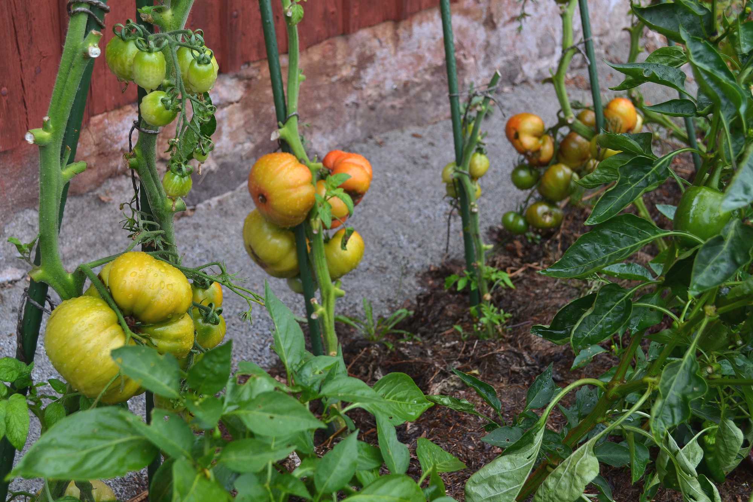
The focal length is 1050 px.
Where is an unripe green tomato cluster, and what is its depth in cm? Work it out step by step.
Pixel: (473, 171)
Opposite edges: (444, 188), (488, 160)
Size in the image = √((488 - 444)² + (188 - 160)²) = 52 px
True size ≈ 7.7 cm
Depth = focal length · true size / size in the image = 1050 · 7.7 / 52 = 155.5 cm
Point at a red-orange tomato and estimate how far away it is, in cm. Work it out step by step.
Pixel: (281, 188)
Opposite edges: (266, 154), (297, 224)
Size in the image = √((297 - 266)² + (224 - 154)²) = 77 px
True size ≈ 8.9 cm
Depth = focal length · true size / size in the image = 1050 · 8.9 / 77 = 121.4 cm
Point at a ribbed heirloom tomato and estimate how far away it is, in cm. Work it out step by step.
Pixel: (88, 348)
Opposite edges: (64, 301), (115, 402)
Size in the image = √((115 - 64)² + (402 - 301)²) = 113 px
True size ≈ 9.8 cm
Depth = focal length · true size / size in the image = 1050 · 9.8 / 113 = 91.1 cm
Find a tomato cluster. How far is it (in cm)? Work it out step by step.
Pixel: (144, 315)
Opposite edges: (50, 360), (216, 283)
Size in the image = √((216 - 50)² + (360 - 283)²) = 183 px
True size ≈ 16.3 cm
Depth = focal length · true size / size in the image = 1050 · 16.3 / 183 = 93.5 cm
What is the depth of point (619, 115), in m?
1.695
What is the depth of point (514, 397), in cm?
137.1
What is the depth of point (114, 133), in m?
1.832
